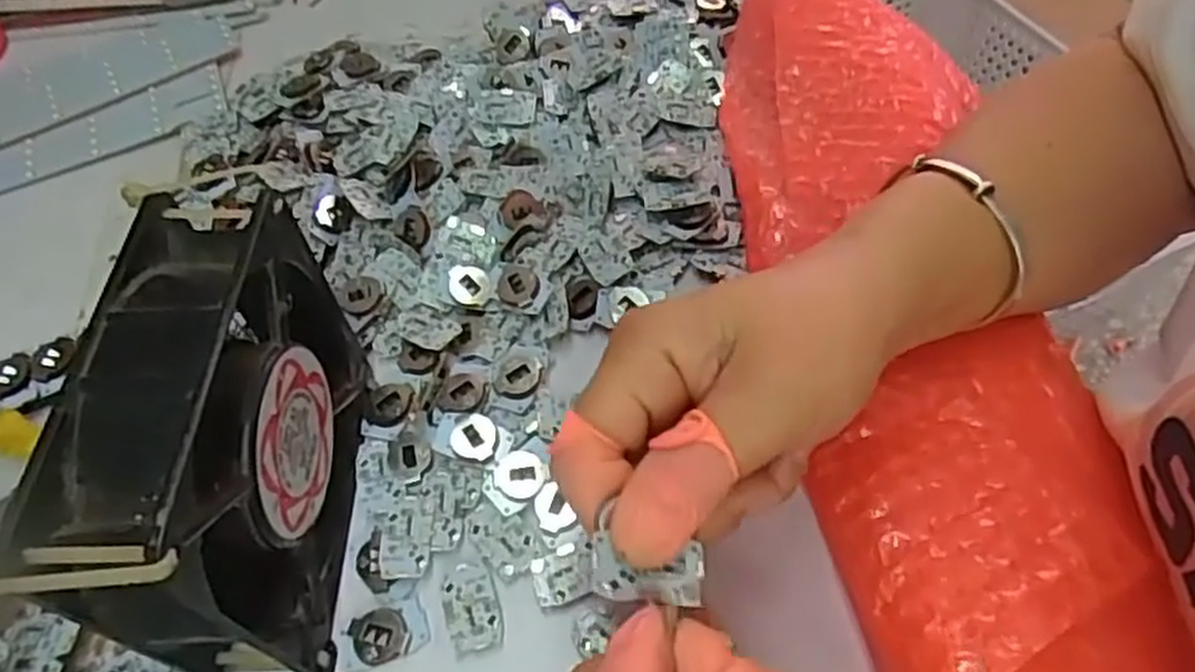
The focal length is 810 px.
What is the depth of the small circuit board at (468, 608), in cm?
28.2
